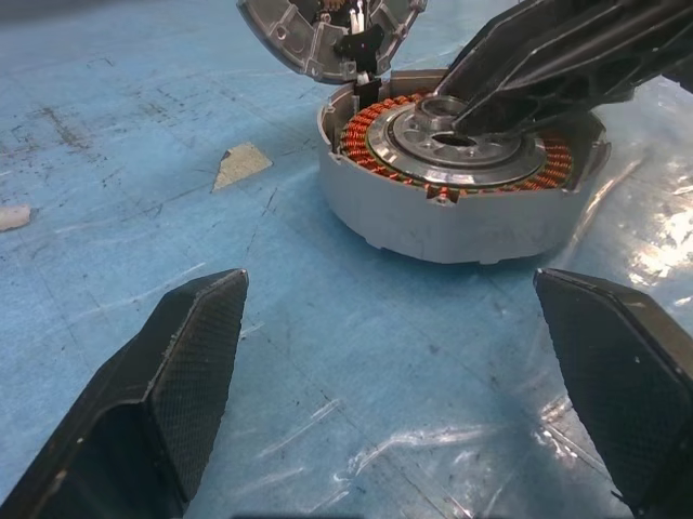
[request] From where this photo was taken, how far away is the surface at (145, 234)?
a) 7 cm
b) 15 cm
c) 32 cm
[reply] b)
[request] I'm trying to tell which is farther from the camera, the surface at (219, 213) or the surface at (22, 291).
a) the surface at (219, 213)
b) the surface at (22, 291)
[reply] a)
[request] Along the viewing direction, how far away is the surface at (225, 251)?
a) 21 cm
b) 6 cm
c) 14 cm
d) 9 cm
[reply] c)
[request] How much distance separates the camera from the surface at (395, 263)?
a) 14 cm
b) 7 cm
c) 4 cm
d) 27 cm
[reply] a)
[request] The surface at (225, 251) to the surface at (22, 291), how far?
a) 1 cm
b) 13 cm
c) 6 cm
d) 3 cm
[reply] c)
[request] Tell me how far into the scene the surface at (341, 364) sits, measured from the camera.
a) 11 cm
b) 2 cm
c) 5 cm
[reply] a)
[request] Need depth of the surface at (488, 418) from the camera.
a) 10 cm
b) 16 cm
[reply] a)
